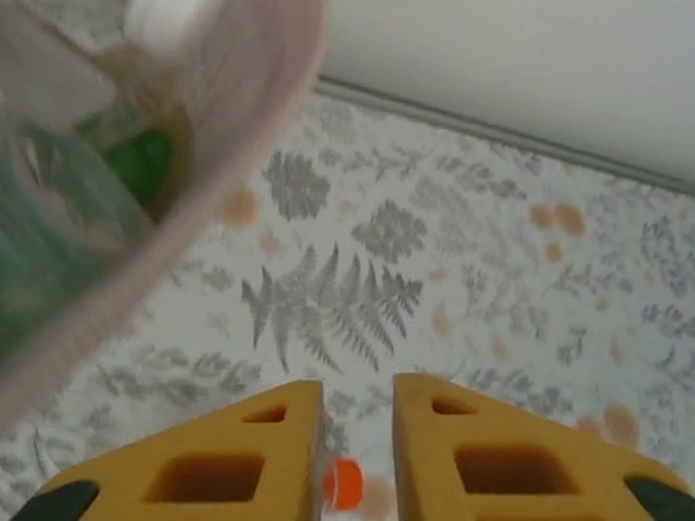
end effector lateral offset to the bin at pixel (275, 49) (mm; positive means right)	-26
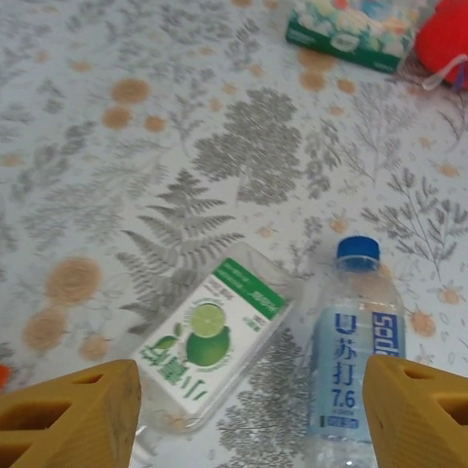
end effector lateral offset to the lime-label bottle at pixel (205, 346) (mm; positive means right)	-28
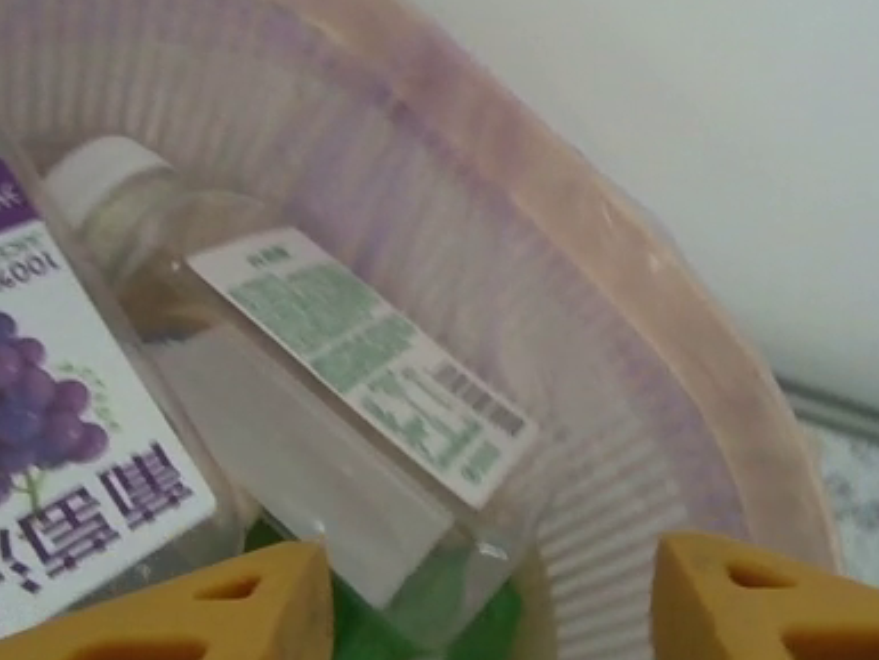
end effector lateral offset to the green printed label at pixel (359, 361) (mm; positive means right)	-33
